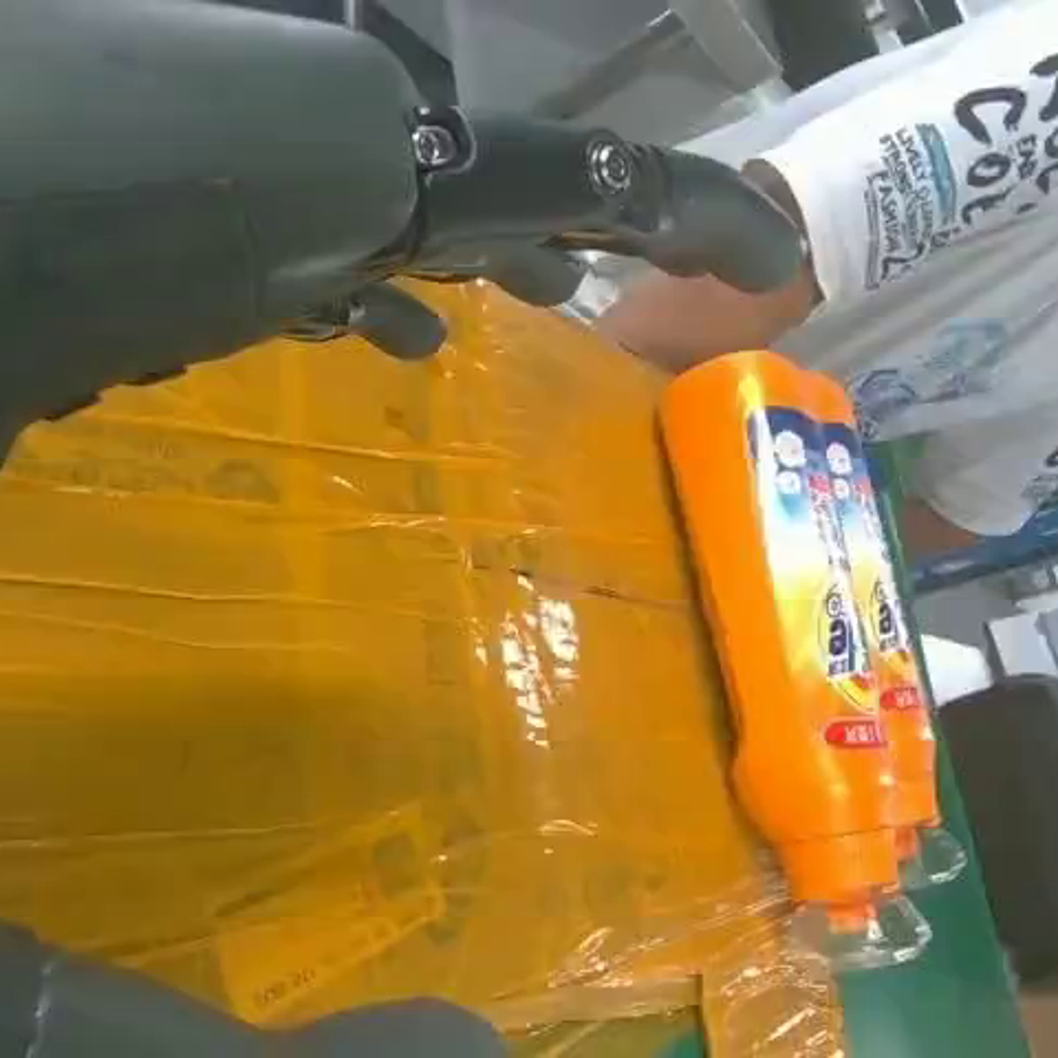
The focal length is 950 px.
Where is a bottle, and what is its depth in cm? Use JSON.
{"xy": [816, 783], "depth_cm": 42.9}
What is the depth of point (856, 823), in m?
0.429
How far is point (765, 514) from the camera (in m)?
0.463
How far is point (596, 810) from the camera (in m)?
0.367
